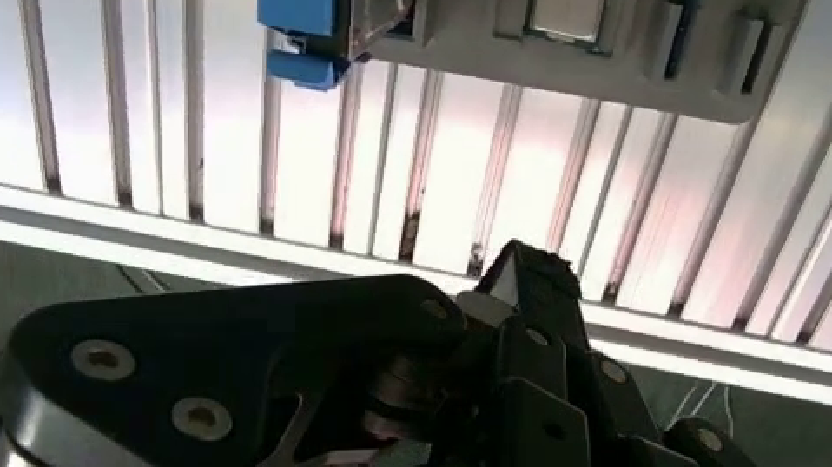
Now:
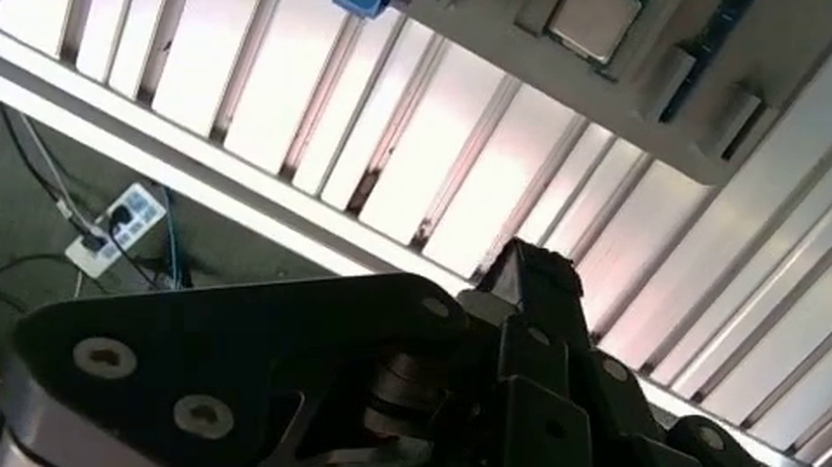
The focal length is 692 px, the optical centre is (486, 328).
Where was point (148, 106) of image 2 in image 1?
[201, 221]
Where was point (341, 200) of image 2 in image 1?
[392, 251]
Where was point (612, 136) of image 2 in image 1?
[626, 107]
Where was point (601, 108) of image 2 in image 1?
[605, 85]
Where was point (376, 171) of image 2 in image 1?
[415, 213]
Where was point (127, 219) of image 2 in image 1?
hidden
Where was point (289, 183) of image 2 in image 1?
[340, 250]
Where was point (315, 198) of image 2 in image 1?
[368, 257]
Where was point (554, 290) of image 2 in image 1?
[553, 291]
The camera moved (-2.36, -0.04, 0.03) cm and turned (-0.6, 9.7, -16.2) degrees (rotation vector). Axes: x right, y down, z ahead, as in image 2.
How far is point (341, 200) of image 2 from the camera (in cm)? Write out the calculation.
Match in image 1: (392, 251)
Lens distortion: small
With the camera's turn undone = (392, 251) rotated by (0.6, -9.7, 16.2) degrees = (298, 200)
Parallax in x = 298 − 341 = -43 px
Pixels from centre = 298 − 486 = -188 px
Depth = (focal length × move right − pixels from centre × move ahead) ÷ parallax = (692 × (-2.36) − (-188) × 0.03) ÷ (-43) = (-1633.12 − (-5.64)) ÷ (-43) = -1627.48 ÷ (-43) = 37.8 cm
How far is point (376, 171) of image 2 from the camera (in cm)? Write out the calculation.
Match in image 1: (415, 213)
Lens distortion: small
With the camera's turn undone = (415, 213) rotated by (0.6, -9.7, 16.2) degrees = (332, 170)
Parallax in x = 332 − 376 = -44 px
Pixels from centre = 332 − 486 = -154 px
Depth = (focal length × move right − pixels from centre × move ahead) ÷ parallax = (692 × (-2.36) − (-154) × 0.03) ÷ (-44) = (-1633.12 − (-4.62)) ÷ (-44) = -1628.5 ÷ (-44) = 37.0 cm
